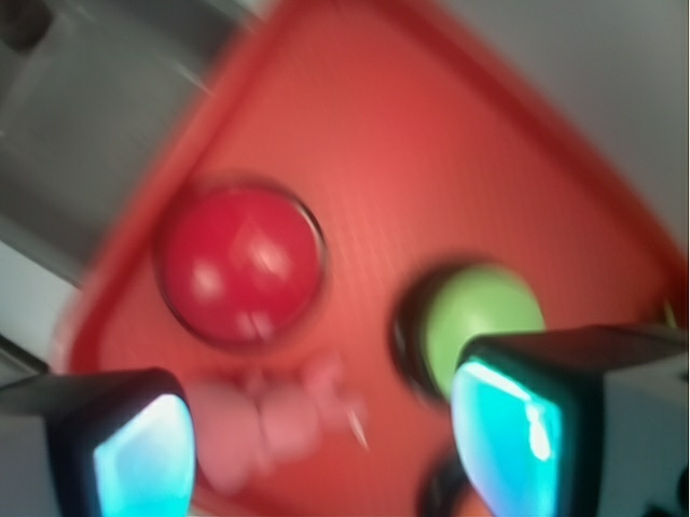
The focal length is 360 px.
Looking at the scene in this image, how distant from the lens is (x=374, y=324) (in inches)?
7.99

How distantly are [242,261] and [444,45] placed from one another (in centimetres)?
17.1

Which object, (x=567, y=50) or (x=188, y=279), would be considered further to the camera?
(x=567, y=50)

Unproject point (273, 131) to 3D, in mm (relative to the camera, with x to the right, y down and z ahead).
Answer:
(-29, -71, 191)

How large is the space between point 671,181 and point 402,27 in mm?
235

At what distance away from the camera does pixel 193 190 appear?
0.18m

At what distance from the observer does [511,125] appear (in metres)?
0.22

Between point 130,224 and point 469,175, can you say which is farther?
point 469,175

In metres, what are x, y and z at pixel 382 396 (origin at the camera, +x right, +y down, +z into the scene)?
(0.031, 0.077, 0.204)

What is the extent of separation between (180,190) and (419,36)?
0.532ft

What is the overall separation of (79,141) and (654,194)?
37.7 centimetres

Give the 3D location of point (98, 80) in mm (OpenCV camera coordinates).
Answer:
(-121, -97, 176)

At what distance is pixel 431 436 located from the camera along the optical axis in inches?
8.29

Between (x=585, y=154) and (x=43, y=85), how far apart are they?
1.053 ft

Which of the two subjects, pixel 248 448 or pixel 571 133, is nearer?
pixel 248 448

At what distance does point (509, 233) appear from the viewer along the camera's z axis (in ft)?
0.71

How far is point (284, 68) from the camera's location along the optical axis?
0.19 metres

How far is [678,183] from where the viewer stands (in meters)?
0.25

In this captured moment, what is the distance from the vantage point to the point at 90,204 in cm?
17.8

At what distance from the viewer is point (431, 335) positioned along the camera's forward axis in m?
0.18

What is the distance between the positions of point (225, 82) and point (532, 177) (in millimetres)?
189
